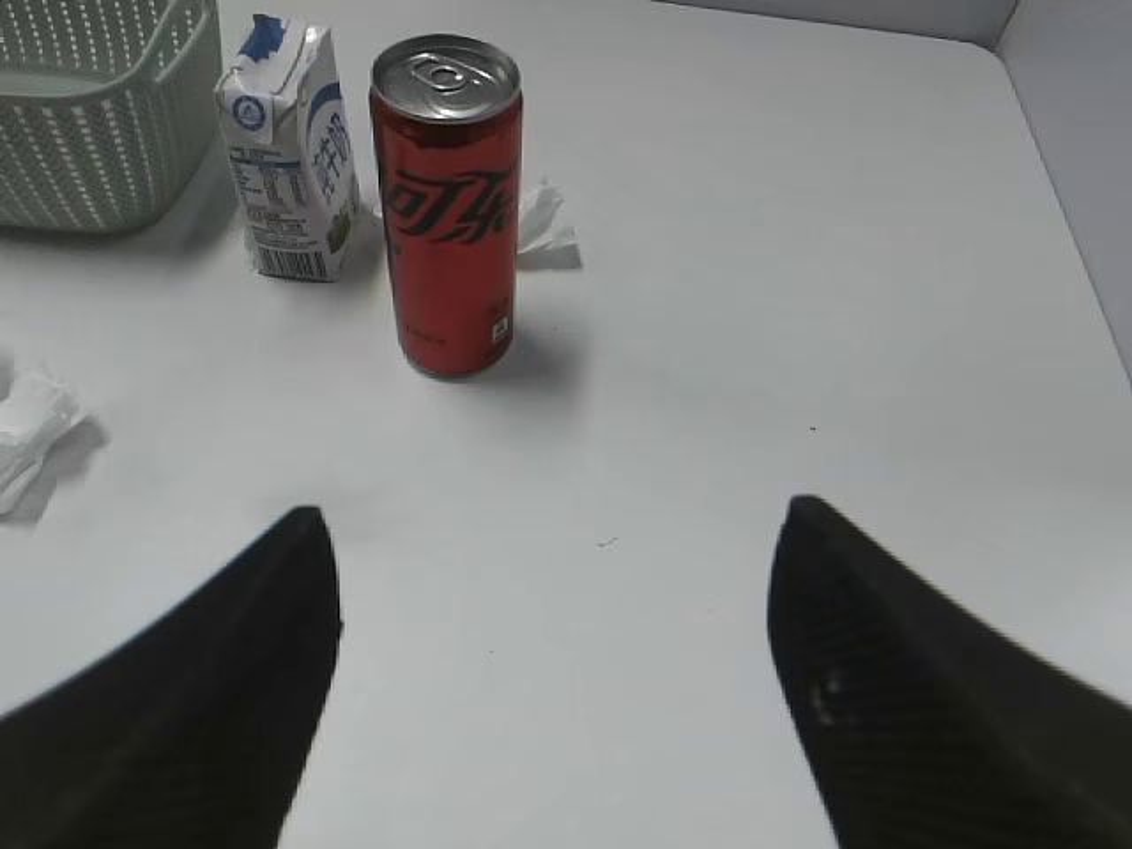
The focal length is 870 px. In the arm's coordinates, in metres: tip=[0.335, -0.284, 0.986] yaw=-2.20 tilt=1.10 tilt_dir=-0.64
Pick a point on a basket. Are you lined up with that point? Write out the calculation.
Basket: at (108, 115)
Spot straight below the gripper: below the image
Gap right in the image ≈ -0.185 m
Gap up in the image ≈ 0.273 m
Image right, in the arm's axes = (cos(yaw), sin(yaw)) = (cos(-2.20), sin(-2.20)) = (-0.589, -0.808)
Image up, in the arm's axes = (-sin(yaw), cos(yaw)) = (0.808, -0.589)
Move = gap right * image right + gap up * image up = -0.185 * (-0.589, -0.808) + 0.273 * (0.808, -0.589) = (0.330, -0.011) m
Goal = tip + move = (0.335, -0.284) + (0.330, -0.011) = (0.665, -0.295) m
Distance to move = sqrt(0.330^2 + (-0.011)^2) = 0.330 m
Lined up (within 0.02 m)? 0.330 >= 0.02, so no
